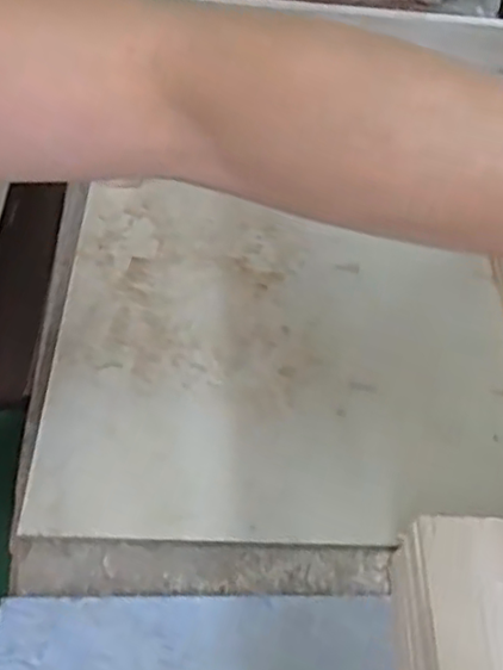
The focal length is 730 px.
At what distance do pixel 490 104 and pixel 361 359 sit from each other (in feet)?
0.94

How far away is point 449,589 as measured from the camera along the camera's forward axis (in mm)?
340

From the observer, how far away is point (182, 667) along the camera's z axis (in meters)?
0.38

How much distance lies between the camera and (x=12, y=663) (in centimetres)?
37.2

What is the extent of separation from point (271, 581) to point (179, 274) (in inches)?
8.33

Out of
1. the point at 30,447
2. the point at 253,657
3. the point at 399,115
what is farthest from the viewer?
the point at 30,447

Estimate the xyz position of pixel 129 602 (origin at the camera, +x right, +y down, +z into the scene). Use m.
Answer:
(-0.062, 0.136, 0.393)

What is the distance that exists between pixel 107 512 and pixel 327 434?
136mm

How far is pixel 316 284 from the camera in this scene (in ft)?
1.71

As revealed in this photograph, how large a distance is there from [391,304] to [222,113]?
0.30m

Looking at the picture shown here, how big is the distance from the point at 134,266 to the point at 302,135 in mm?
299

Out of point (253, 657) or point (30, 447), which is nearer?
point (253, 657)

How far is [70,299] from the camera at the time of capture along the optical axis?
0.50 metres

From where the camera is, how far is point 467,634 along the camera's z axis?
0.33 m

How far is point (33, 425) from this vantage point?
0.45m

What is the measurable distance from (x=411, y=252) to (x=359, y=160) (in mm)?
317

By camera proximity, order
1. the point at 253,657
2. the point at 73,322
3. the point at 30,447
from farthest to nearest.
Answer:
the point at 73,322 → the point at 30,447 → the point at 253,657

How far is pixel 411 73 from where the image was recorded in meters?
0.22

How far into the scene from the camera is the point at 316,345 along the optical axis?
19.38 inches

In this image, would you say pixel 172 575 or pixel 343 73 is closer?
pixel 343 73

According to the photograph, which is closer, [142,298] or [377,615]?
[377,615]

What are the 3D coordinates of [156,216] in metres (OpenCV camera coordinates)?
(-0.071, -0.090, 0.545)

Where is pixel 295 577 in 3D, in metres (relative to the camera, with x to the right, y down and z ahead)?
(0.025, 0.133, 0.420)
